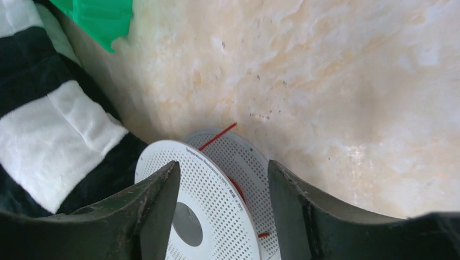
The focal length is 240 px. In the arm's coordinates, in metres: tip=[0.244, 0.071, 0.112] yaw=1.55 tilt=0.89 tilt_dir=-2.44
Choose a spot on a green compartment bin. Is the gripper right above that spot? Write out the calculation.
Green compartment bin: at (102, 16)
Spot straight below the gripper: (293, 132)
Gap right in the image ≈ -0.255 m
Gap up in the image ≈ 0.130 m
Image right, in the arm's axes = (cos(yaw), sin(yaw)) = (cos(1.55), sin(1.55)) = (0.021, 1.000)
Image up, in the arm's axes = (-sin(yaw), cos(yaw)) = (-1.000, 0.021)
Move = gap right × image right + gap up × image up = -0.255 × (0.021, 1.000) + 0.130 × (-1.000, 0.021) = (-0.135, -0.252) m
Target = tip + move = (0.244, 0.071) + (-0.135, -0.252) = (0.109, -0.181) m
Distance to move = √((-0.135)² + (-0.252)²) = 0.286 m
Lined up (within 0.02 m)? 0.286 ≥ 0.02, so no
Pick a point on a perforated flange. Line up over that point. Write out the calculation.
Perforated flange: at (215, 214)
Spot straight below the gripper: (293, 132)
Gap right in the image ≈ -0.047 m
Gap up in the image ≈ -0.077 m
Image right, in the arm's axes = (cos(yaw), sin(yaw)) = (cos(1.55), sin(1.55)) = (0.021, 1.000)
Image up, in the arm's axes = (-sin(yaw), cos(yaw)) = (-1.000, 0.021)
Move = gap right × image right + gap up × image up = -0.047 × (0.021, 1.000) + (-0.077) × (-1.000, 0.021) = (0.076, -0.049) m
Target = tip + move = (0.244, 0.071) + (0.076, -0.049) = (0.320, 0.022) m
Distance to move = √(0.076² + (-0.049)²) = 0.090 m
Lined up to begin with (within 0.02 m)? 0.090 ≥ 0.02, so no
